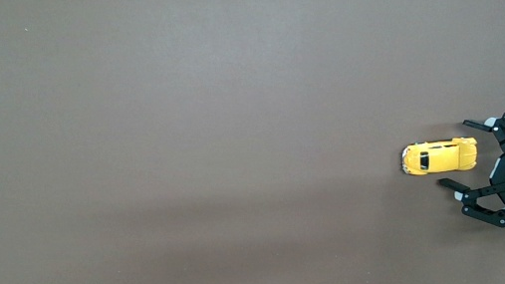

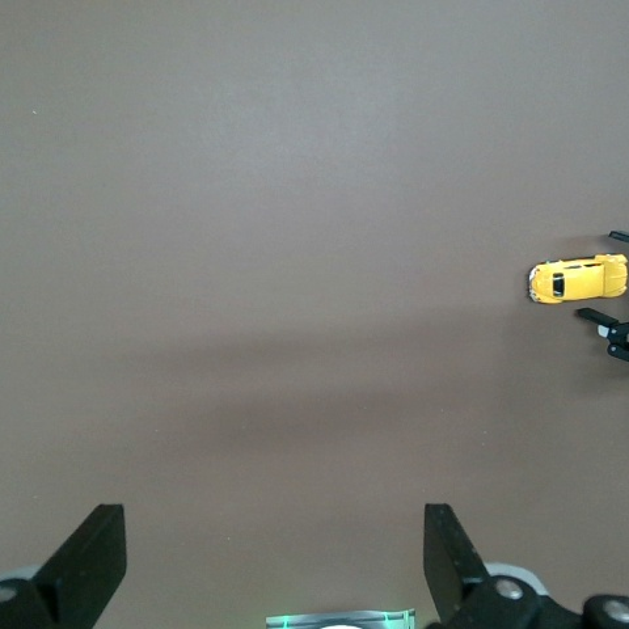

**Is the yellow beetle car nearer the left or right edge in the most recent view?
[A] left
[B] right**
B

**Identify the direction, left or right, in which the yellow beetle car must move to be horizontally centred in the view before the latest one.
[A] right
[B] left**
B

